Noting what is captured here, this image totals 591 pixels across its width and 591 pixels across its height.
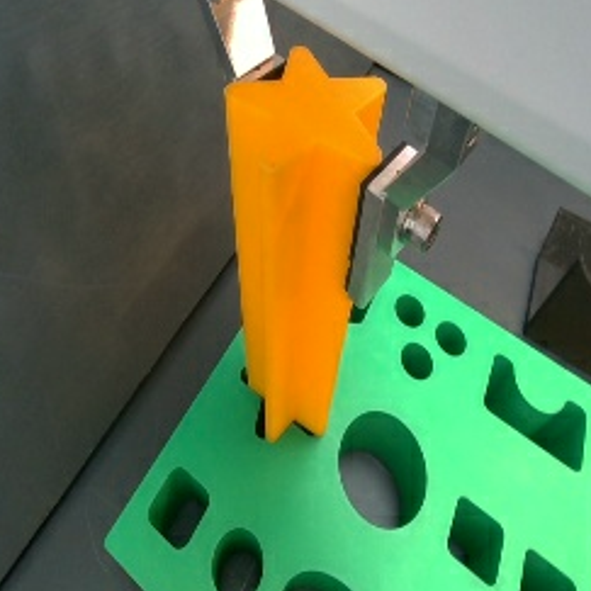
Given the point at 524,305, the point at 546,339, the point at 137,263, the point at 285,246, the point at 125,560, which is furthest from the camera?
the point at 524,305

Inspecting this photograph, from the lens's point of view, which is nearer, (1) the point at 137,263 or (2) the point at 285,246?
(2) the point at 285,246

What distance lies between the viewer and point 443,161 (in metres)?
0.096

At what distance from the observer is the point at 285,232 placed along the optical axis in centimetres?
12.5

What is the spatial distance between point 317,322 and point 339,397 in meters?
0.095

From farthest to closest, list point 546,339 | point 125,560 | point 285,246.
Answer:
point 546,339, point 125,560, point 285,246

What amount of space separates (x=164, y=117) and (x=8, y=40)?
0.100m

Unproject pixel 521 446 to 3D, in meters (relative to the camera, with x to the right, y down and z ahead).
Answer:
(0.142, 0.071, 0.240)

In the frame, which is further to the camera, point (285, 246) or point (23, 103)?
point (23, 103)

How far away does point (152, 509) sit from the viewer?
208mm

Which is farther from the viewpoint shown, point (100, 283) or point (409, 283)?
point (409, 283)

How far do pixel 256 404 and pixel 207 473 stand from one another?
1.66 inches

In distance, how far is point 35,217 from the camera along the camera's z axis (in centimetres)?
23.0

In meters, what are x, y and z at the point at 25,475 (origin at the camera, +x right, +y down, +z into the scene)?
(-0.166, 0.083, 0.227)

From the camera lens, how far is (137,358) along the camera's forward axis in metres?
0.284

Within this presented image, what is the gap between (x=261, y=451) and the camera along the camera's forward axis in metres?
0.224

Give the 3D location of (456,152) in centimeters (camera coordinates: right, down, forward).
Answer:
(3.9, -2.6, 9.3)

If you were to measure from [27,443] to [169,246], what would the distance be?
138mm

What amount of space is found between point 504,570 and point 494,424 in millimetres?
65

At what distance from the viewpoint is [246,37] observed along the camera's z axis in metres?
0.125

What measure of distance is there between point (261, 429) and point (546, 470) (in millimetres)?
177

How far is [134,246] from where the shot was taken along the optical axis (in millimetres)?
280

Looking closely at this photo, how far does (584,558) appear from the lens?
213mm
